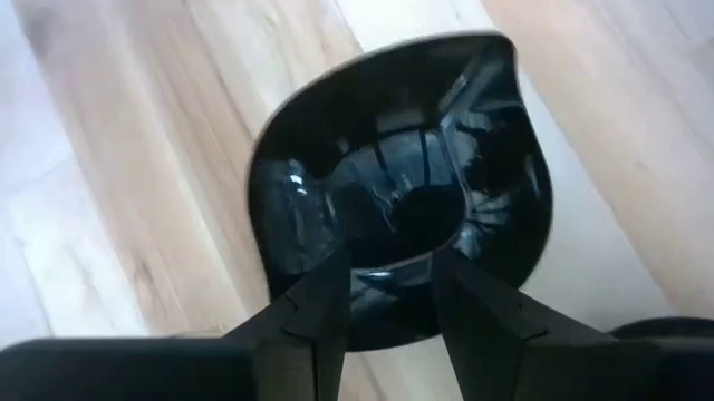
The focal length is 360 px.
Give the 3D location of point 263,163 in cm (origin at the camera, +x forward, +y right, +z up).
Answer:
(12.1, -3.1, 1.3)

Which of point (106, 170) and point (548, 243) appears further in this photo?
point (106, 170)

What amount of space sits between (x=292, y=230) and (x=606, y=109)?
10.4 centimetres

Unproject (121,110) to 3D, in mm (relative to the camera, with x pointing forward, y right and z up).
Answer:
(142, -94, 37)

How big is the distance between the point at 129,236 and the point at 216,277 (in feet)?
0.133

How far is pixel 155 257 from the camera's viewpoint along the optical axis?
137 millimetres

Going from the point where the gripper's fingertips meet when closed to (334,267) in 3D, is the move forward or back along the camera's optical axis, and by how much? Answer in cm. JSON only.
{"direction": "back", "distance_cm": 1.9}

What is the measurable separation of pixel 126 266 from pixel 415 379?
0.116 metres

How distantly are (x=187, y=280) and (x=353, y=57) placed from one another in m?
0.101

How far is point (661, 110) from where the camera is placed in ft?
0.345

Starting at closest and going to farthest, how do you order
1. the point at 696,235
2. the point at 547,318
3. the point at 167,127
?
the point at 547,318
the point at 696,235
the point at 167,127

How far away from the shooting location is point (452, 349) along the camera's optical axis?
89mm

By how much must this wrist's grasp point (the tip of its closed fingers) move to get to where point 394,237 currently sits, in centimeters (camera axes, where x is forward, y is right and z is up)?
(0.6, 0.1, 0.7)

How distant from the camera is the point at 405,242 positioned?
115mm

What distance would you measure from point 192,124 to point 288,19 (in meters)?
0.052

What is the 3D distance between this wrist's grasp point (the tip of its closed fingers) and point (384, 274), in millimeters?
8

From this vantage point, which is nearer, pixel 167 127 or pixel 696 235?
pixel 696 235

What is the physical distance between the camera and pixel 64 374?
1.40 inches

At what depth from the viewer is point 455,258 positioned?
0.098 m

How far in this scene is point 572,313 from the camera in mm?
109

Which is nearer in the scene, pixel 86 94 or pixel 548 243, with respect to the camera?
pixel 548 243

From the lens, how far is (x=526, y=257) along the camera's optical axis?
0.112 metres

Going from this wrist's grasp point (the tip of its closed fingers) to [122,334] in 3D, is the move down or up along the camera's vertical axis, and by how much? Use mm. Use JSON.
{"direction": "down", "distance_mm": 33}

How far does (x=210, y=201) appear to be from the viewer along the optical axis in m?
0.133

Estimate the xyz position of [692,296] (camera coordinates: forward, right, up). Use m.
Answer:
(0.104, 0.097, -0.027)

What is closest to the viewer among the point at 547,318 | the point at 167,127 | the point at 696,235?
the point at 547,318

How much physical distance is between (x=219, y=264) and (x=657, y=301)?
0.141 metres
